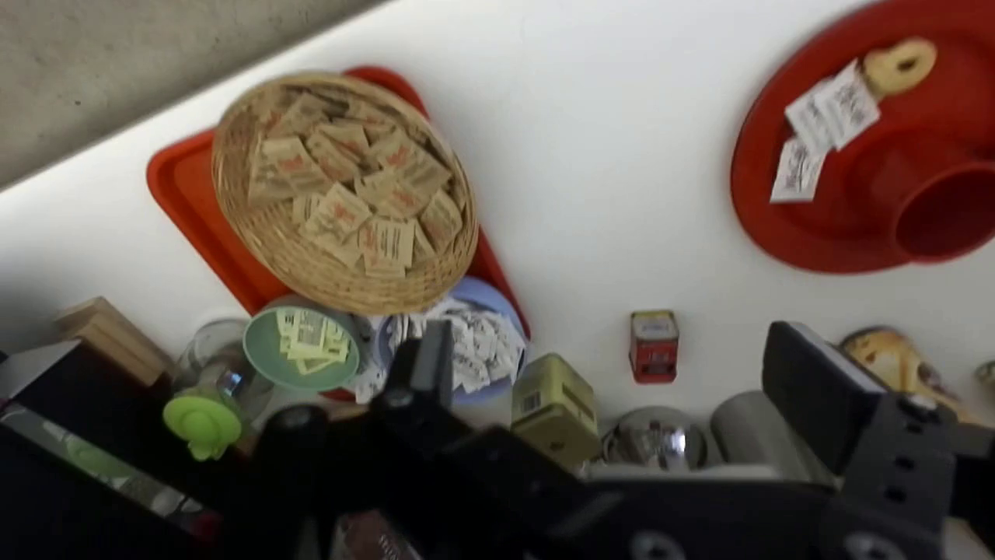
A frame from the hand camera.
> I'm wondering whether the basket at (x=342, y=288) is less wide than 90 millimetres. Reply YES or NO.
NO
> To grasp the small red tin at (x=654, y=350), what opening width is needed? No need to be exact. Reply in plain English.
Maybe 48 millimetres.
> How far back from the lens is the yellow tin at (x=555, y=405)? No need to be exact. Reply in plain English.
It's about 593 millimetres away.
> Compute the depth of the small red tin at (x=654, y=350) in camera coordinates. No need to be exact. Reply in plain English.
Around 590 millimetres.
